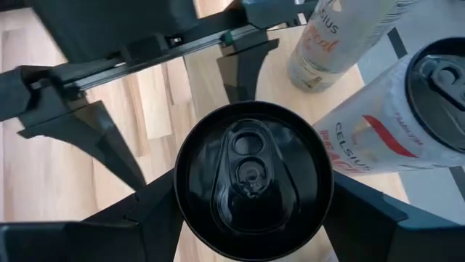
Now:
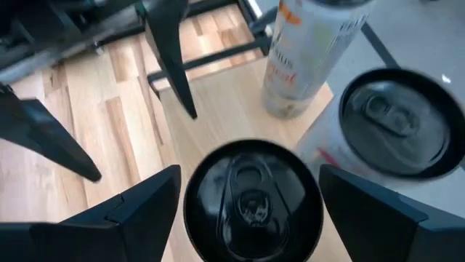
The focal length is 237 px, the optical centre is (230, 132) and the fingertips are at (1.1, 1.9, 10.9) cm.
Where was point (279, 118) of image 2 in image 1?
[303, 91]
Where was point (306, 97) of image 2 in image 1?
[338, 71]
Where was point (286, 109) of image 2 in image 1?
[313, 81]
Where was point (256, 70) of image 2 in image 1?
[286, 38]
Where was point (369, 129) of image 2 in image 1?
[433, 99]
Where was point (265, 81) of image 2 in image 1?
[298, 47]
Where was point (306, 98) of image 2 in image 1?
[337, 72]
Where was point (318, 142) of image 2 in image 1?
[366, 109]
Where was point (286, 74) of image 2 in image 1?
[326, 41]
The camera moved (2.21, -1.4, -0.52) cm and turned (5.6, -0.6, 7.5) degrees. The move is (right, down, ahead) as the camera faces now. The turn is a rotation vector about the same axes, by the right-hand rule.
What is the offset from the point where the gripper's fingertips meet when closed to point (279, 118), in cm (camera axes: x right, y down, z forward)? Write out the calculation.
Match in image 1: (303, 91)
Lens distortion: small
Without the rotation = (303, 91) rotated by (-5.6, 0.6, -7.5) degrees = (300, 105)
Disparity in x = 300 - 279 = 21 px
Pixels from centre = 300 - 230 = 70 px
Depth = (focal length × move right - pixels from centre × move ahead) / disparity = (237 × 2.21 - 70 × (-0.52)) / 21 = (523.77 - (-36.4)) / 21 = 560.17 / 21 = 26.7 cm
Right of the camera = (x - centre x) × depth / focal length = (279 - 230) × 26.7 / 237 = 5.5 cm
Down from the camera = (y - centre y) × depth / focal length = (118 - 132) × 26.7 / 237 = -1.6 cm
From the fingertips = (right, down, depth) - fingertips = (5.5, -1.6, 26.7) - (1.1, 1.9, 10.9) = (4.4, -3.5, 15.8) cm
Would closing now pinch that exact spot? no
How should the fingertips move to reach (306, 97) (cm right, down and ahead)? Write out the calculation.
Match in image 1: (338, 71)
Lens distortion: small
Without the rotation = (338, 71) rotated by (-5.6, 0.6, -7.5) degrees = (331, 82)
Disparity in x = 331 - 306 = 25 px
Pixels from centre = 331 - 230 = 101 px
Depth = (focal length × move right - pixels from centre × move ahead) / disparity = (237 × 2.21 - 101 × (-0.52)) / 25 = (523.77 - (-52.52)) / 25 = 576.29 / 25 = 23.1 cm
Right of the camera = (x - centre x) × depth / focal length = (306 - 230) × 23.1 / 237 = 7.4 cm
Down from the camera = (y - centre y) × depth / focal length = (97 - 132) × 23.1 / 237 = -3.4 cm
From the fingertips = (right, down, depth) - fingertips = (7.4, -3.4, 23.1) - (1.1, 1.9, 10.9) = (6.3, -5.3, 12.2) cm
Would closing now pinch that exact spot? no
